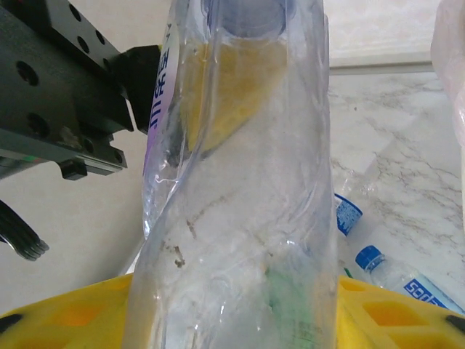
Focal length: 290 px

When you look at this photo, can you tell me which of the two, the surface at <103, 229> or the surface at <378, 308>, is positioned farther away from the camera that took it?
the surface at <103, 229>
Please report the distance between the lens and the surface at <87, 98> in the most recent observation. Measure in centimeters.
10.9 cm
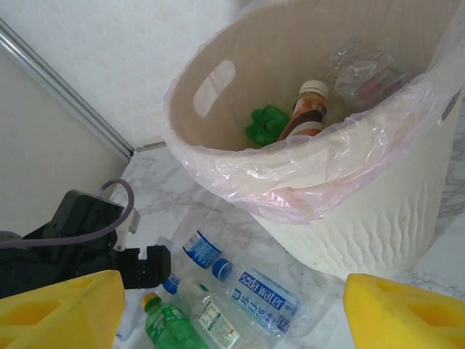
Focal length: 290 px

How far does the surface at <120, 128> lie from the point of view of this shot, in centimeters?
89.8 cm
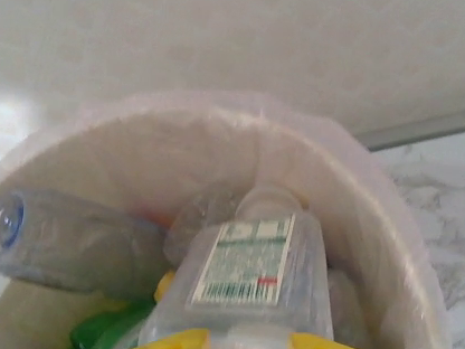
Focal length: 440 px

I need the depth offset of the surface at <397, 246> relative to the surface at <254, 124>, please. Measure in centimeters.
-5.3 cm
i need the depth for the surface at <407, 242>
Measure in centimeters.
17.1 cm
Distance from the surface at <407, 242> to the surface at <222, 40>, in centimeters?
30.2 cm
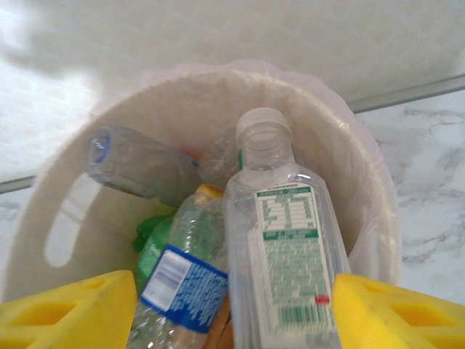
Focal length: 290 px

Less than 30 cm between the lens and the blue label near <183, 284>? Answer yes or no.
yes
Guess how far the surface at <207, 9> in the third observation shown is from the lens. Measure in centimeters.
38.8 cm
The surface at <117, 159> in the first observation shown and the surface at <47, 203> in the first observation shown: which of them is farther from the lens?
the surface at <47, 203> in the first observation shown
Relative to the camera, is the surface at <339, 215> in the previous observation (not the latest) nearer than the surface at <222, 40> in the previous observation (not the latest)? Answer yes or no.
yes
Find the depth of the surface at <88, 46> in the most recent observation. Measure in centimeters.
38.9 cm
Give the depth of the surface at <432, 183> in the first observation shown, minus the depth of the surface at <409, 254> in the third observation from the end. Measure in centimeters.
7.9 cm
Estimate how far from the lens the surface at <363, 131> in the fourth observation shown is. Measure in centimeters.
17.5 cm
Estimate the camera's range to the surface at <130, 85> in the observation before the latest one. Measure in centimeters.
45.9 cm
